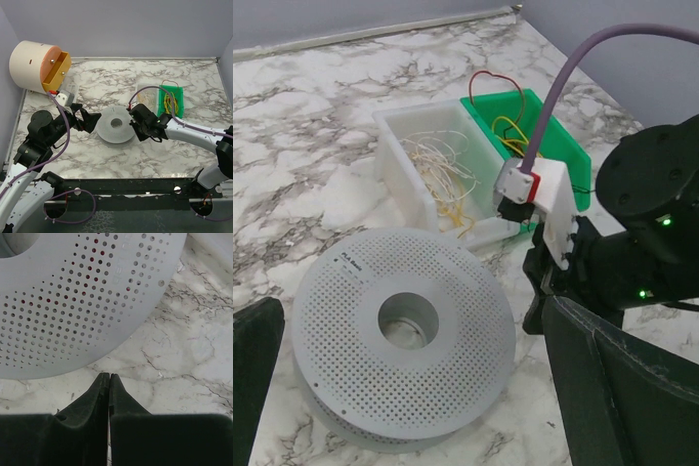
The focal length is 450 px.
Need depth of the spool at 403,333 from the camera. 0.442 m
Identify whether the spool at 403,333 is left or right of the gripper in the image. Left
